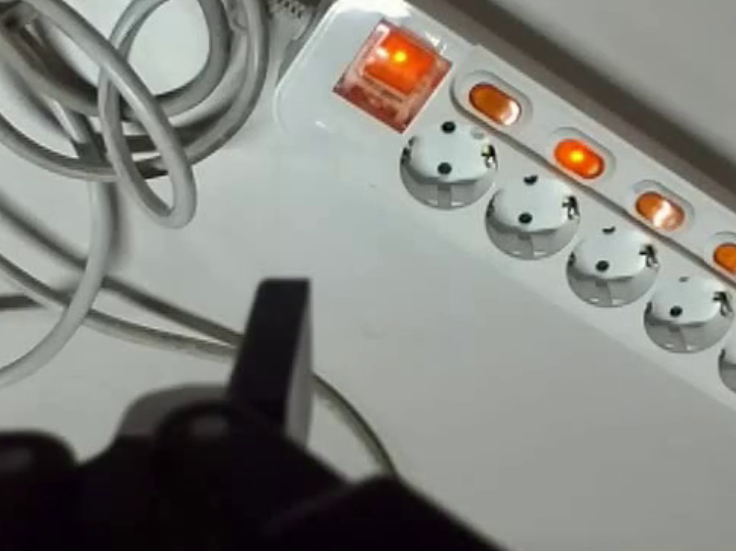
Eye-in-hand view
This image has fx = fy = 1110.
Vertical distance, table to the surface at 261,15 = 1.1 in.
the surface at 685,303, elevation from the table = 1.0 in.
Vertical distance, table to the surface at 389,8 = 1.6 in.
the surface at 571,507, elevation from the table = 0.0 in.
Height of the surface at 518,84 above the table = 1.4 in.
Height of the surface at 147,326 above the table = 0.0 in.
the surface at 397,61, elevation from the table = 1.5 in.
